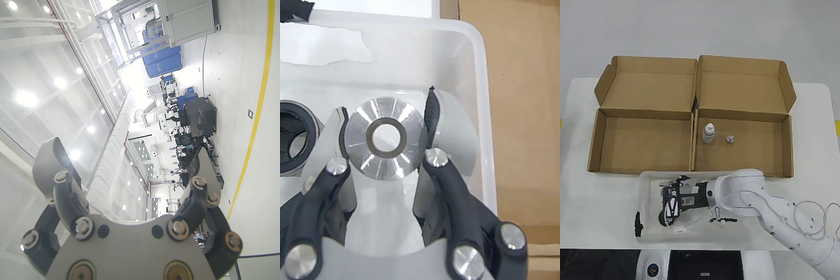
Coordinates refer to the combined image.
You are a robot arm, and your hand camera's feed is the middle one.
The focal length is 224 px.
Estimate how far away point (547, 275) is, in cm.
19.6
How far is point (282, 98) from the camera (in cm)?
22.6
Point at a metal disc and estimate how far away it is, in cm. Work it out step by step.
Location: (402, 157)
Edges: (374, 179), (396, 97)
Span in the image = √((396 − 374)² + (179 − 97)²) = 85 px
Real span ≈ 4.2 cm
Distance from the camera = focal length × real span / span in the image = 224 × 4.2 / 85 = 11.1 cm
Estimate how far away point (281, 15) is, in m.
0.14
